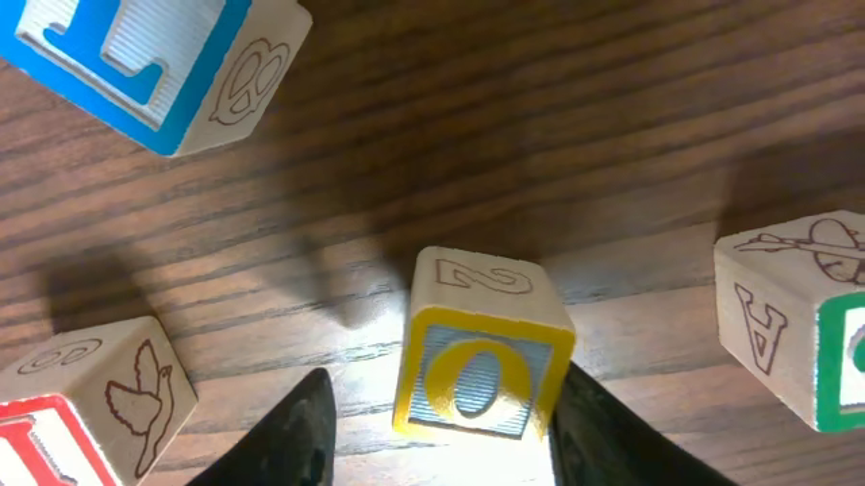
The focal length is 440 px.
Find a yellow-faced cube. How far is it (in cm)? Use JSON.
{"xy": [491, 338], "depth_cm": 7.9}
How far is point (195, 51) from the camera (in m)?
0.062
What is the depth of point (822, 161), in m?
0.095
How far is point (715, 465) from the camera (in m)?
0.124
